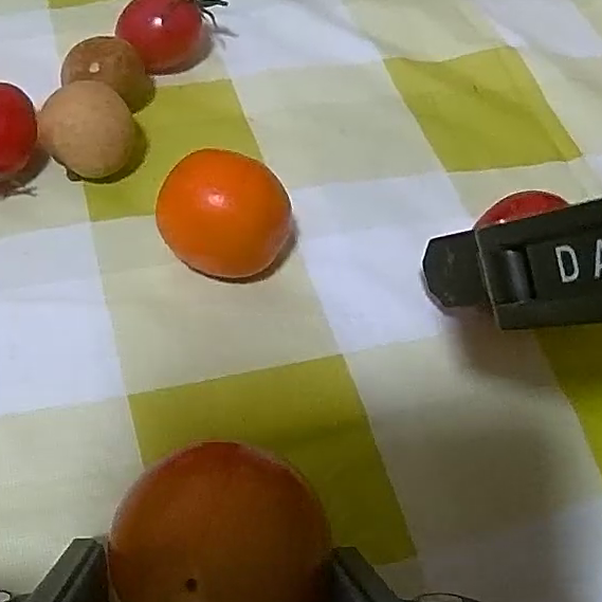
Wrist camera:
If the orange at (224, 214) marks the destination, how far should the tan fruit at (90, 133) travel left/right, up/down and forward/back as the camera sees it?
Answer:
3.7 centimetres right, 2.8 centimetres down, 1.8 centimetres back
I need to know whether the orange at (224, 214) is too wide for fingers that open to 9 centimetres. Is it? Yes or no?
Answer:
No
